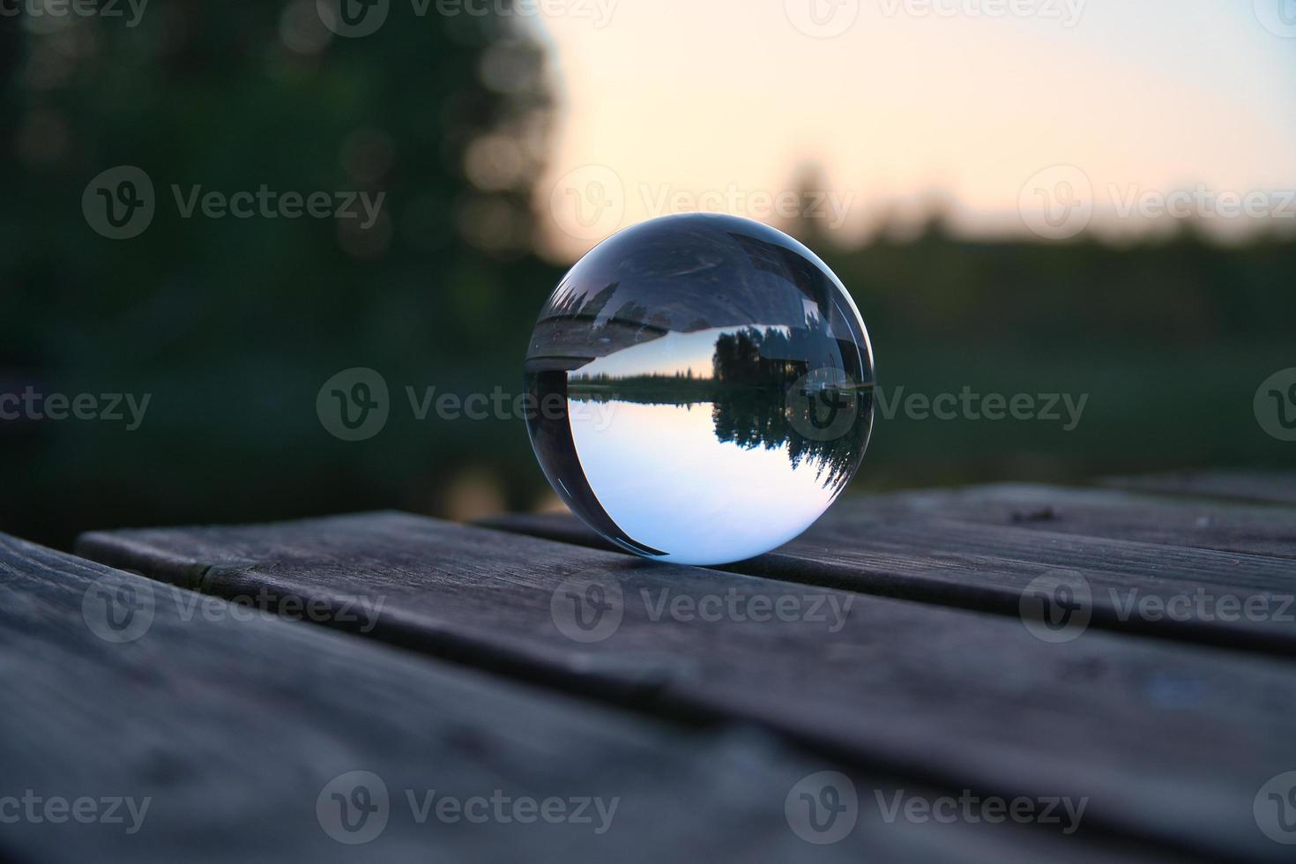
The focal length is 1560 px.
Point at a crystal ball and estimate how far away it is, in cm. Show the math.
Location: (700, 388)
Opposite edges: (614, 543), (785, 234)
Size in the image = √((785 - 614)² + (543 - 234)²) = 353 px
True size ≈ 8.0 cm
Distance from the camera = focal length × true size / size in the image = 1560 × 8.0 / 353 = 35.4 cm
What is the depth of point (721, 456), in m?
0.346
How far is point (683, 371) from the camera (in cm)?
34.5
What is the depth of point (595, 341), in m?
0.355
